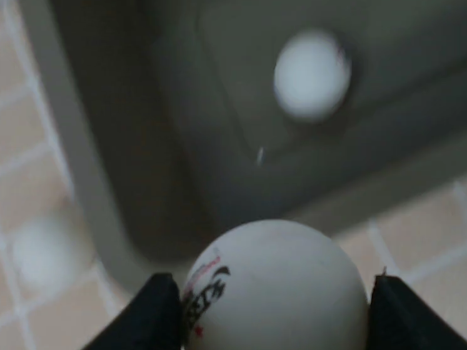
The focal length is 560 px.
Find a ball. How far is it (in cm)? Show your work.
Pixel: (312, 66)
Edge pixels: (312, 30), (312, 122)
Size in pixels = 122 − 30 = 92 px
True size ≈ 4.6 cm
Depth = focal length × true size / size in pixels = 560 × 4.6 / 92 = 28.0 cm
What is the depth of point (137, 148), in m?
0.262
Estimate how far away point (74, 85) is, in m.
0.236
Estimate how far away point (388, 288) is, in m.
0.105
